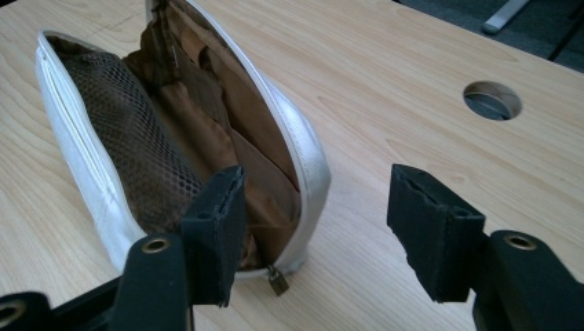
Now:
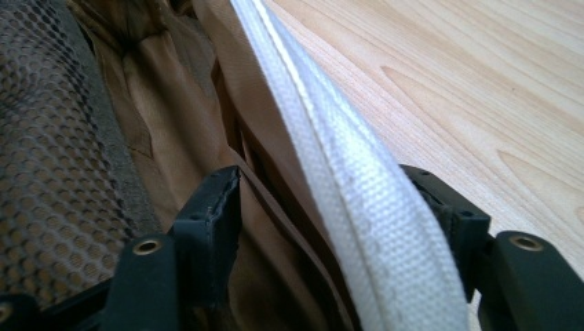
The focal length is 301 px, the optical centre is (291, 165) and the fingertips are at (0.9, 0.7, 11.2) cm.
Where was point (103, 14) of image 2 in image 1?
[140, 71]
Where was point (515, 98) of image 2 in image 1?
[395, 110]
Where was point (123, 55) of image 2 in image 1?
[147, 95]
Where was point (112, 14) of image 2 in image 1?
[144, 71]
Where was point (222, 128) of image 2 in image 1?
[223, 134]
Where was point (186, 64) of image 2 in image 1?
[196, 99]
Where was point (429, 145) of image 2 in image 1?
[347, 139]
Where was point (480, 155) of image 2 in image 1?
[376, 142]
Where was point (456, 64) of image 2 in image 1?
[362, 93]
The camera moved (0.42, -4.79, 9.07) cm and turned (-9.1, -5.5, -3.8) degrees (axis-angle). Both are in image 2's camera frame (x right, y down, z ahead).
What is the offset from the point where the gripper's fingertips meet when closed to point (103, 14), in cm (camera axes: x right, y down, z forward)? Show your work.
Same point in image 1: (140, 71)
Lens distortion: small
With the camera's turn undone = (140, 71) rotated by (9.1, 5.5, 3.8) degrees = (174, 11)
Parallax in x = 174 − 103 = 71 px
Pixels from centre = 174 − 291 = -117 px
Depth = (focal length × move right − pixels from centre × move ahead) ÷ parallax = (301 × 0.42 − (-117) × 9.07) ÷ 71 = (126.42 − (-1061.19)) ÷ 71 = 1187.61 ÷ 71 = 16.7 cm
Right of the camera = (x − centre x) × depth ÷ focal length = (103 − 291) × 16.7 ÷ 301 = -10.4 cm
Down from the camera = (y − centre y) × depth ÷ focal length = (14 − 165) × 16.7 ÷ 301 = -8.4 cm
From the fingertips = (right, down, depth) − fingertips = (-10.4, -8.4, 16.7) − (0.9, 0.7, 11.2) = (-11.3, -9.1, 5.5) cm
Between the fingers? no
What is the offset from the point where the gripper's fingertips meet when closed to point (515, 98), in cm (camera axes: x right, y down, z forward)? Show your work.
Same point in image 1: (395, 110)
Lens distortion: small
With the camera's turn undone = (395, 110) rotated by (9.1, 5.5, 3.8) degrees = (439, 64)
Parallax in x = 439 − 515 = -76 px
Pixels from centre = 439 − 291 = 148 px
Depth = (focal length × move right − pixels from centre × move ahead) ÷ parallax = (301 × 0.42 − 148 × 9.07) ÷ (-76) = (126.42 − 1342.36) ÷ (-76) = -1215.94 ÷ (-76) = 16.0 cm
Right of the camera ≈ 12.1 cm
Down from the camera ≈ -3.6 cm
From the fingertips = (right, down, depth) − fingertips = (12.1, -3.6, 16.0) − (0.9, 0.7, 11.2) = (11.2, -4.3, 4.8) cm
Between the fingers? no
